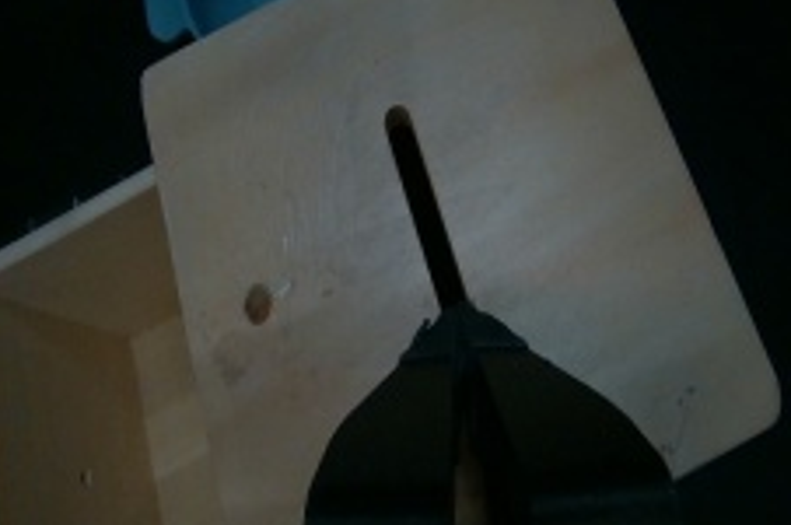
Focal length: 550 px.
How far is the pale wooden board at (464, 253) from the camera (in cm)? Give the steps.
Real size ≈ 14.6 cm
Opposite edges: (198, 371), (682, 158)
Size in pixels = sqrt((682 - 198)^2 + (371 - 158)^2) = 529 px
Distance = focal length * real size / size in pixels = 550 * 14.6 / 529 = 15.2 cm
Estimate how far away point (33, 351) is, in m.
0.20
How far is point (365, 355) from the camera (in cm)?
15.4
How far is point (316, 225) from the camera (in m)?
0.16
